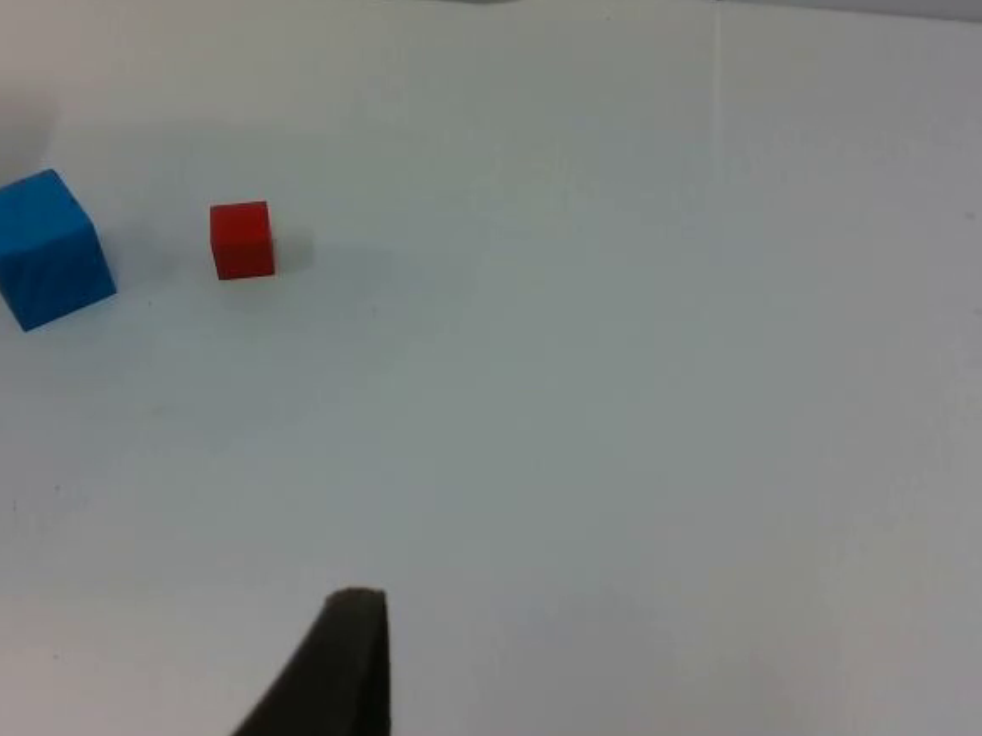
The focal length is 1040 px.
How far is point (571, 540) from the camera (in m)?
0.451
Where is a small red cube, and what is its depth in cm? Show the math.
Pixel: (239, 224)
Opposite edges: (237, 203), (244, 276)
Apparent size = √((244 − 237)² + (276 − 203)²) = 73 px
Physical size ≈ 3.8 cm
Depth = focal length × physical size ÷ apparent size = 1040 × 3.8 ÷ 73 = 54.1 cm
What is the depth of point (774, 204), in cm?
59.4
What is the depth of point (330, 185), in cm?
60.0
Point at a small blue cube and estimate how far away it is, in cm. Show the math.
Pixel: (35, 238)
Opposite edges: (12, 185), (66, 312)
Apparent size = √((66 − 12)² + (312 − 185)²) = 138 px
Physical size ≈ 6.6 cm
Depth = focal length × physical size ÷ apparent size = 1040 × 6.6 ÷ 138 = 49.7 cm
